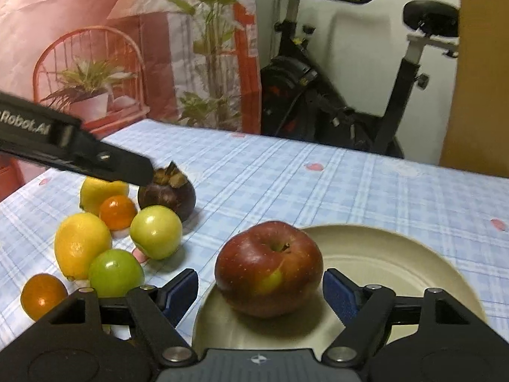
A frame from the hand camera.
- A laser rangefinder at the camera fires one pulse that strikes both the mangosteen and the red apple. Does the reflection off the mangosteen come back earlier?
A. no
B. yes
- A. no
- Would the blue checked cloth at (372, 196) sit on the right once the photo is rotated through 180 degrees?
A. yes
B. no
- B. no
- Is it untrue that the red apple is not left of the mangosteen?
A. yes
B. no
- B. no
